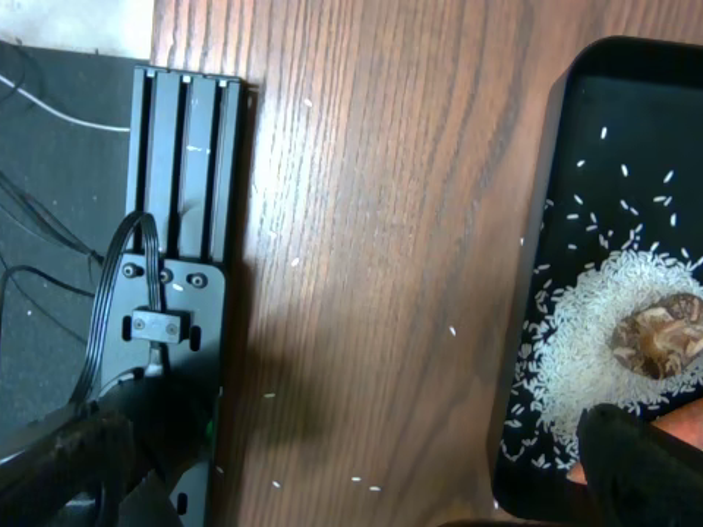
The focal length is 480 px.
In the approach direction, what's the distance between the fingertips and the tray @ (702,114)? No need to be exact.
210 millimeters
Relative to my gripper, is the tray @ (702,114) on the left or the right?
Right
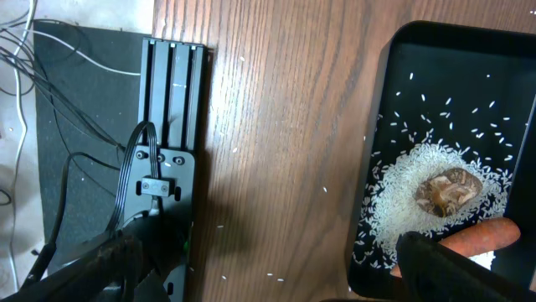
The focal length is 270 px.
In the approach direction, what's the distance between the fingertips and the tray @ (467,65)? No need to be exact.
210 millimeters
Relative to my gripper, is the tray @ (467,65) on the left or the right?
Right
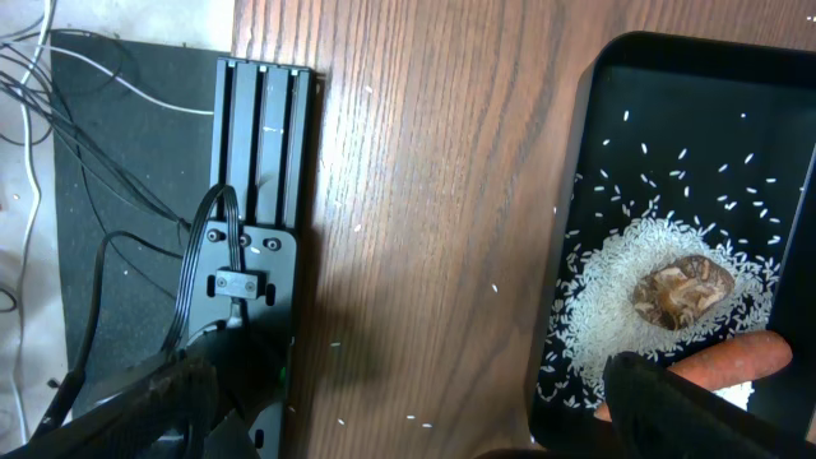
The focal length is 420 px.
In the approach direction, what's the distance between the fingertips and the carrot @ (743,358)? No need to be exact.
142 millimeters
Relative to my gripper, is the black tray @ (718,97) on the left or the right?
Right
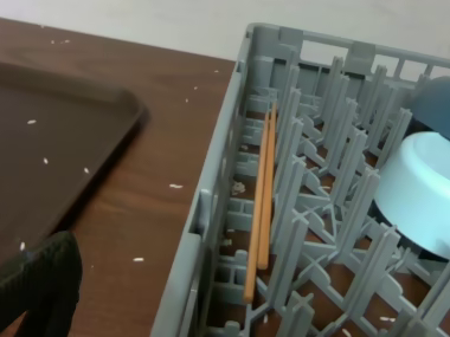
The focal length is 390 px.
In the approach direction, what's the distance between the fingertips and the brown tray @ (1,172)? No need to be exact.
199 millimeters
Relative to my gripper, is the brown tray @ (1,172) on the left or the right?
Left
